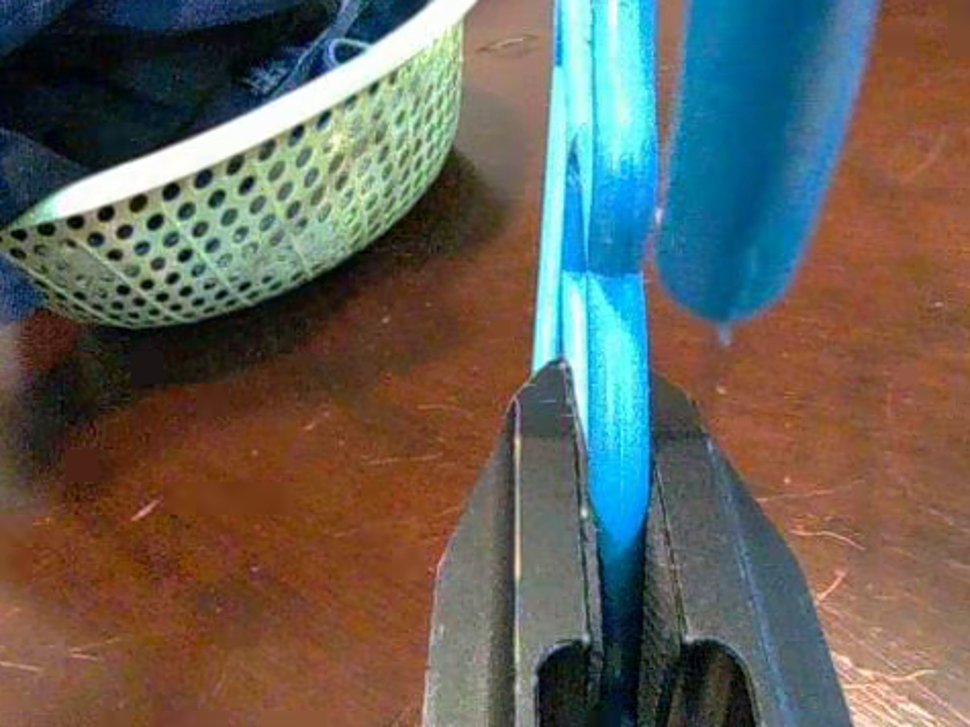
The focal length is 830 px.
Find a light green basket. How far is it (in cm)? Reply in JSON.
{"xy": [207, 225], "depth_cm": 24.8}
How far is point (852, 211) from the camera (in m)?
0.273
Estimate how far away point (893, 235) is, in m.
0.259
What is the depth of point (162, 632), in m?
0.221
